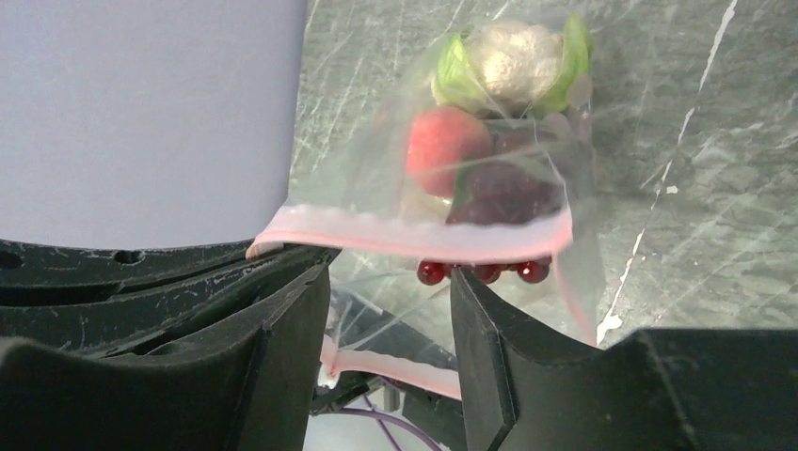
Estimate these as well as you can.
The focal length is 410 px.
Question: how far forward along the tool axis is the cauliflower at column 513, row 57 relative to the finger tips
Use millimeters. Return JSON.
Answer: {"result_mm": 201}

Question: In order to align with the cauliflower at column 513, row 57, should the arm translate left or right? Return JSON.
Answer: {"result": "right"}

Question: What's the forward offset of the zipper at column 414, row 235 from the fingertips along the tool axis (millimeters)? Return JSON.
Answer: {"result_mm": 16}

